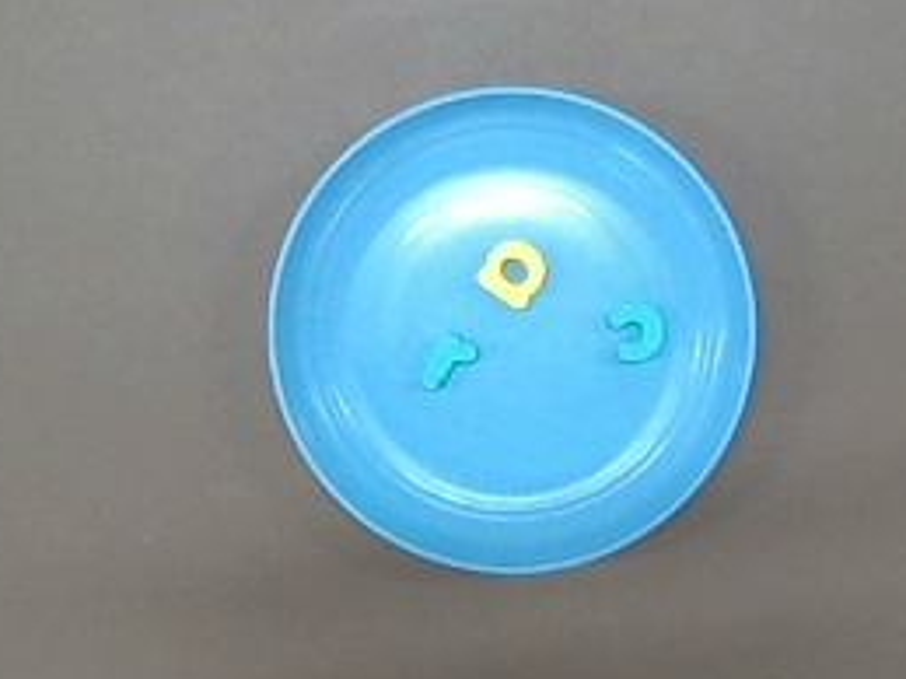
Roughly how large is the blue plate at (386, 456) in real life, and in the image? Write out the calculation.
Physical size ≈ 19.8 cm
Opposite edges: (267, 330), (757, 330)
Size in the image = 757 − 267 = 490 px
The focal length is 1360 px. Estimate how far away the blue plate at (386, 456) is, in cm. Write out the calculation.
Depth = focal length × physical size / size in the image = 1360 × 19.8 / 490 = 55.0 cm
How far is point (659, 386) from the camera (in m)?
0.566
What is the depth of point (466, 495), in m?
0.573
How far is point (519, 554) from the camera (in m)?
0.565
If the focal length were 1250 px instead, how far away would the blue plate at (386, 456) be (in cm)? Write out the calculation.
Depth = focal length × physical size / size in the image = 1250 × 19.8 / 490 = 50.5 cm
